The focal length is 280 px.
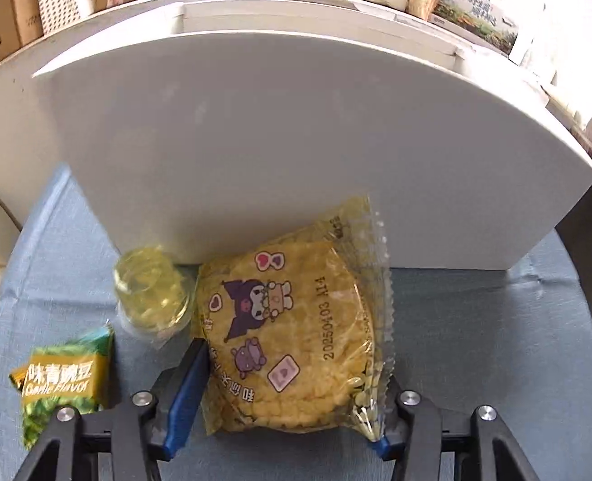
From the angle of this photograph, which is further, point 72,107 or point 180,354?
point 180,354

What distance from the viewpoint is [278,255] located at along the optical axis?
11.7cm

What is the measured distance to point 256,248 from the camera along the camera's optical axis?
0.13 metres

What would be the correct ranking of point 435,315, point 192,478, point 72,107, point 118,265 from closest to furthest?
point 72,107, point 192,478, point 118,265, point 435,315

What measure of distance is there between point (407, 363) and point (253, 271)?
98 millimetres

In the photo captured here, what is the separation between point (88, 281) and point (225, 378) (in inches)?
4.33

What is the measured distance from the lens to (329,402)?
0.08m

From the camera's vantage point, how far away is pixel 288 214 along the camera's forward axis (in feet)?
0.40

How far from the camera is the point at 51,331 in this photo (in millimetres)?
111

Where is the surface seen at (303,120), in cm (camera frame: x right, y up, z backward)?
(0.3, 3.9, -8.4)

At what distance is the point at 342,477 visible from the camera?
0.312 feet

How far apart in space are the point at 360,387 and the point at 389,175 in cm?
7.8

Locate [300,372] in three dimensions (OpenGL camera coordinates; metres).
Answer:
(0.002, -0.047, -0.091)

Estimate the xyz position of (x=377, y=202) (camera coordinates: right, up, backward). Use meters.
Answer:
(0.036, 0.017, -0.117)

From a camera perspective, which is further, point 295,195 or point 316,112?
point 295,195

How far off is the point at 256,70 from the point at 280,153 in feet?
0.10

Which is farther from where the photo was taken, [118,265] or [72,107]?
[118,265]

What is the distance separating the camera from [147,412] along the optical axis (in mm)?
61

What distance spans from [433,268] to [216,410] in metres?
0.16

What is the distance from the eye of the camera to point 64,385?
2.97 inches

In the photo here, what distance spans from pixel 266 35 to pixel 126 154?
63 millimetres

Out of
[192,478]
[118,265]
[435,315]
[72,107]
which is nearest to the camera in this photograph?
[72,107]

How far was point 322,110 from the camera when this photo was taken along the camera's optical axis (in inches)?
3.19
